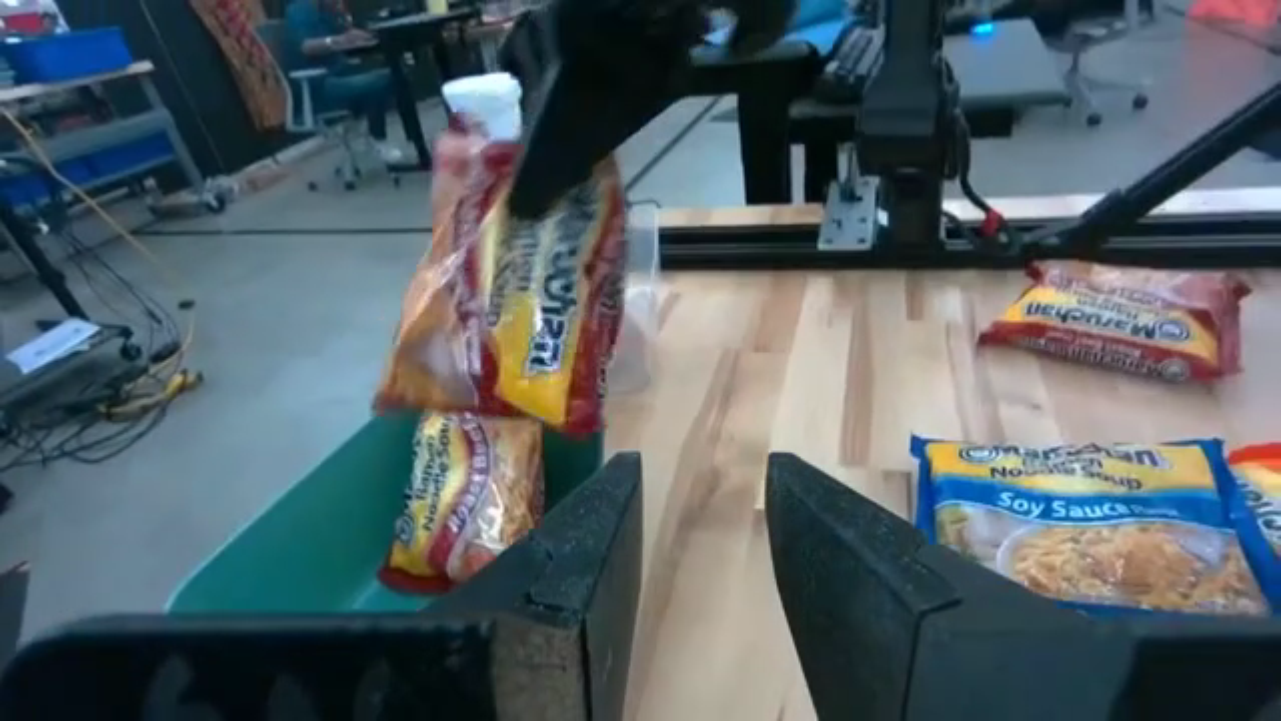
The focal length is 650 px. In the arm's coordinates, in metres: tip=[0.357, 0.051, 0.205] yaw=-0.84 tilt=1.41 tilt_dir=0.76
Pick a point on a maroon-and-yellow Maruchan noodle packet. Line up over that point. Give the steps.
Maroon-and-yellow Maruchan noodle packet: at (509, 301)
Going straight down, the gripper lands: below the picture
Offset right in the picture ≈ -0.068 m
Offset up in the picture ≈ 0.147 m
Picture right, in the arm's axes = (cos(yaw), sin(yaw)) = (cos(-0.84), sin(-0.84)) = (0.667, -0.745)
Picture up, in the arm's axes = (-sin(yaw), cos(yaw)) = (0.745, 0.667)
Move = offset right × picture right + offset up × picture up = -0.068 × (0.667, -0.745) + 0.147 × (0.745, 0.667) = (0.064, 0.149) m
Target = tip + move = (0.357, 0.051) + (0.064, 0.149) = (0.421, 0.200) m
Length of the move = √(0.064² + 0.149²) = 0.162 m
Lined up before moving (within 0.02 m)? 0.162 ≥ 0.02, so no
